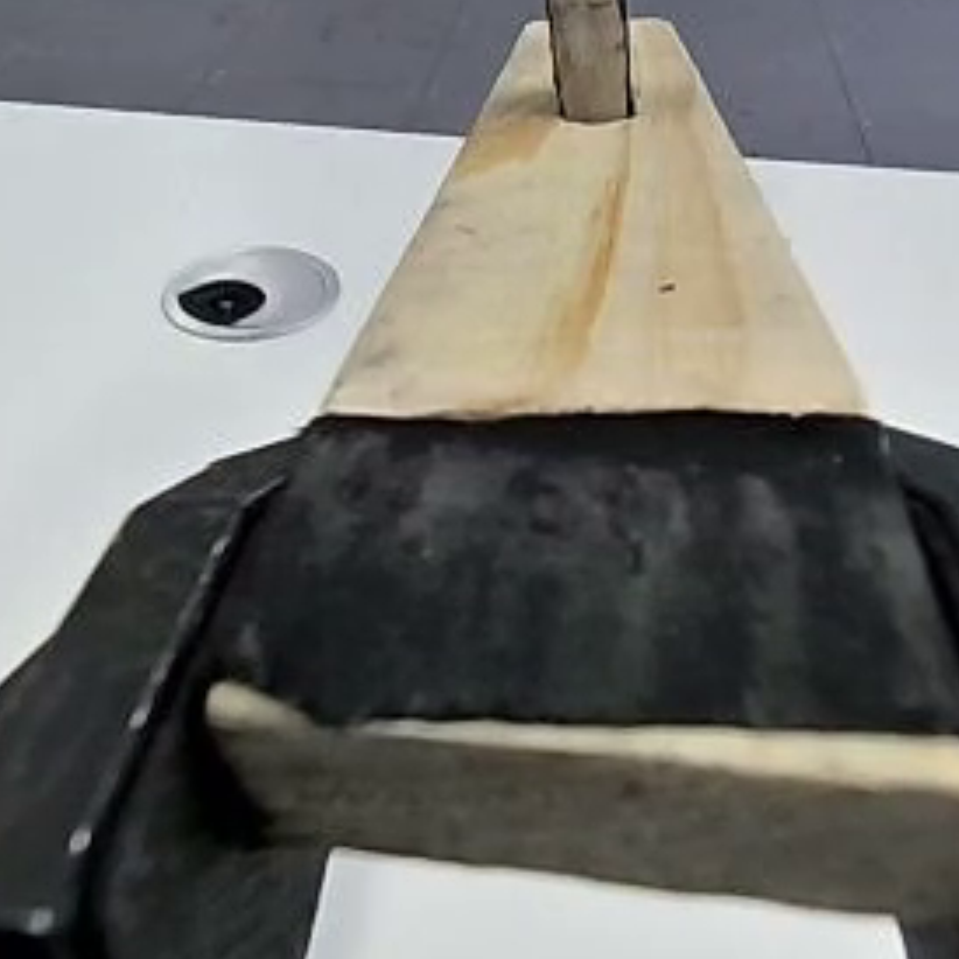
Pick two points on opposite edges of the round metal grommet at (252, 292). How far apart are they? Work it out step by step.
Real size ≈ 5.7 cm
Opposite edges: (166, 292), (337, 292)
Apparent size = 337 - 166 = 171 px
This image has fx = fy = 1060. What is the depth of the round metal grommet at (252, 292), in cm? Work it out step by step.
Distance = focal length × real size / apparent size = 1060 × 5.7 / 171 = 35.3 cm
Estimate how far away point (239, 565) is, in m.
0.07
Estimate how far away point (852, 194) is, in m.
0.44
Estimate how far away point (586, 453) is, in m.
0.07
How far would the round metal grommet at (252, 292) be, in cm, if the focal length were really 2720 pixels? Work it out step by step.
Distance = focal length × real size / apparent size = 2720 × 5.7 / 171 = 90.7 cm
